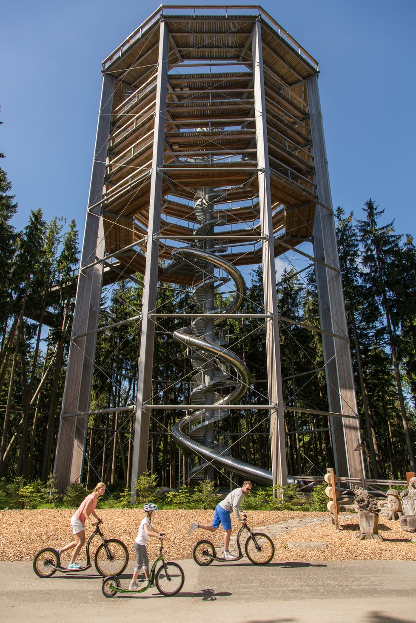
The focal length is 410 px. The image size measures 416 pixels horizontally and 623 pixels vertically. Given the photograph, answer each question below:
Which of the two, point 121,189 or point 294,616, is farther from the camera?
point 121,189

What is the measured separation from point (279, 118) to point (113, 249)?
10.4 meters

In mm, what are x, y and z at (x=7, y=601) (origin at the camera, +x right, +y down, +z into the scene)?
(-2182, 3172, 4500)

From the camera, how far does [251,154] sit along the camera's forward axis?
19.9 m

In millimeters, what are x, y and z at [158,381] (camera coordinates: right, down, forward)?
(-2850, 4060, 23734)

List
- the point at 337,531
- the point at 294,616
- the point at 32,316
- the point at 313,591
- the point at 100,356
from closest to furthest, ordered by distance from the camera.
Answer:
the point at 294,616, the point at 313,591, the point at 337,531, the point at 32,316, the point at 100,356

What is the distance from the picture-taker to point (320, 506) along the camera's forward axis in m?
10.8

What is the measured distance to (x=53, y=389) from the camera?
19.8 meters

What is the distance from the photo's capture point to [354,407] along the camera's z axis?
16172 millimetres

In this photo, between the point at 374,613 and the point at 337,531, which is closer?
the point at 374,613

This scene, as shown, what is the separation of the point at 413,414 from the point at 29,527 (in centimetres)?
3802

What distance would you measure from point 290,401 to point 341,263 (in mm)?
9169

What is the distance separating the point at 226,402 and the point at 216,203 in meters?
10.7

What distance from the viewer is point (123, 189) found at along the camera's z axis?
17.3 meters

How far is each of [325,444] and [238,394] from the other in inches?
579

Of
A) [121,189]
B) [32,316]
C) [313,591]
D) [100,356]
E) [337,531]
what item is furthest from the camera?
[100,356]

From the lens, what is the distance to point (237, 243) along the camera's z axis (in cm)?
2359

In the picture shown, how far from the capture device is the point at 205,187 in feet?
69.2

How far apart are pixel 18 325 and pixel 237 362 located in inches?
439

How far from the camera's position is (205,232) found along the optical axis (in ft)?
66.6

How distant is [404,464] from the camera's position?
35562mm

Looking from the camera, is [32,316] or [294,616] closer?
[294,616]

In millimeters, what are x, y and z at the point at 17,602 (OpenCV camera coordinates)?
(-2067, 3162, 4473)
